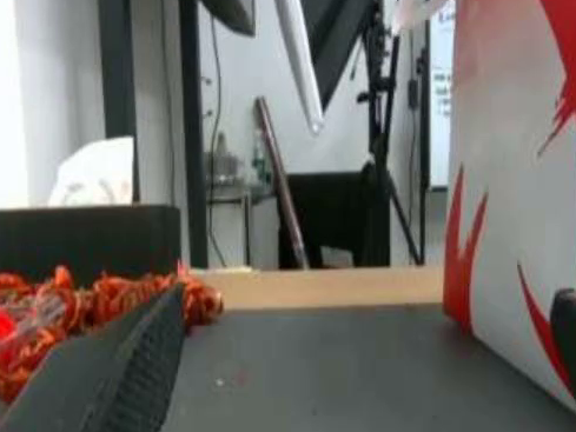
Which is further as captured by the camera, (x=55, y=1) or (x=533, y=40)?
(x=55, y=1)

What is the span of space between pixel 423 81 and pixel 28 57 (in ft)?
6.26

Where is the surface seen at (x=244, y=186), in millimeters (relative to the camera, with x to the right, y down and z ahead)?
(-142, -69, 1950)

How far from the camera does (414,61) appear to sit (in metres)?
2.52

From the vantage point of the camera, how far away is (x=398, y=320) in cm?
47.5

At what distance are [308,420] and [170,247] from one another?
0.49 metres

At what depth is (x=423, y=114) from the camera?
2473 millimetres

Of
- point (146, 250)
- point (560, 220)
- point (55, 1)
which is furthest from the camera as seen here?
point (55, 1)

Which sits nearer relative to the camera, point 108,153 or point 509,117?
point 509,117

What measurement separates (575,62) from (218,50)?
103.16 inches

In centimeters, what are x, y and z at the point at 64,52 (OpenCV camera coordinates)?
(-35.5, -19.3, 95.3)

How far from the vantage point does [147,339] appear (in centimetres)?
12.2

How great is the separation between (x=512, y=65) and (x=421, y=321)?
0.661ft

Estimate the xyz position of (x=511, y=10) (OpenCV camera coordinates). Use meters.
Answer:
(0.125, -0.085, 0.318)

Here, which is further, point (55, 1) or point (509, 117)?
point (55, 1)

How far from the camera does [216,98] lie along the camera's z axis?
2784mm

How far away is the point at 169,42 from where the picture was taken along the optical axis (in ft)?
4.21

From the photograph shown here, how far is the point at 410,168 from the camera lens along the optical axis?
2544 millimetres

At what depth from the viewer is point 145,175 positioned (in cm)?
114.0

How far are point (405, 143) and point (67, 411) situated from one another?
2533 millimetres

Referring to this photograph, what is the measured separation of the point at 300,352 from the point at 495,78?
0.624ft

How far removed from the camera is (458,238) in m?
0.41

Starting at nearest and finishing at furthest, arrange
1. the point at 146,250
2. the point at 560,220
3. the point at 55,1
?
1. the point at 560,220
2. the point at 146,250
3. the point at 55,1
